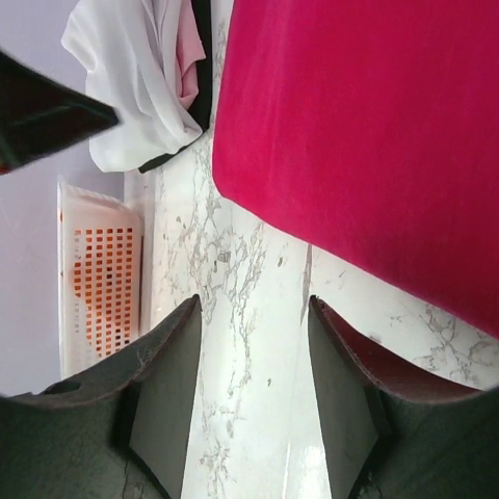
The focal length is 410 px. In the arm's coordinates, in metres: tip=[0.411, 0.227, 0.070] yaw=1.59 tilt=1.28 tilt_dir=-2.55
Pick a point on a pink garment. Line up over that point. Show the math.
Pink garment: at (189, 44)
Spot straight below the gripper: (371, 302)
Gap right in the image ≈ -0.173 m
Gap up in the image ≈ 0.204 m
Image right, in the arm's axes = (cos(yaw), sin(yaw)) = (cos(1.59), sin(1.59)) = (-0.019, 1.000)
Image up, in the arm's axes = (-sin(yaw), cos(yaw)) = (-1.000, -0.019)
Move = gap right × image right + gap up × image up = -0.173 × (-0.019, 1.000) + 0.204 × (-1.000, -0.019) = (-0.201, -0.177) m
Goal = tip + move = (0.411, 0.227) + (-0.201, -0.177) = (0.210, 0.050) m
Length of the move = √((-0.201)² + (-0.177)²) = 0.268 m
Lined up already (within 0.02 m)? 0.268 ≥ 0.02, so no
